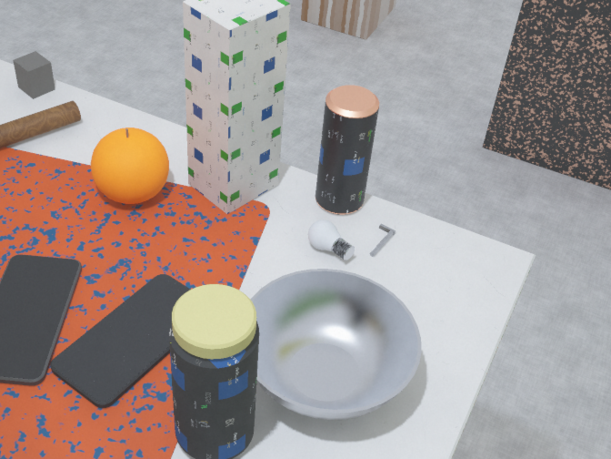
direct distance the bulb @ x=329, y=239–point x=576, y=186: 62.3 inches
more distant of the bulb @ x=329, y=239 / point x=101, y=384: The bulb @ x=329, y=239
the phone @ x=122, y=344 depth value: 28.9 inches
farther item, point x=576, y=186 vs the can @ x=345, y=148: Point x=576, y=186
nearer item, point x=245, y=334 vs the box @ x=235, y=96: Point x=245, y=334
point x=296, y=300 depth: 29.9 inches
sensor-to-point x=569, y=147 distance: 87.3 inches
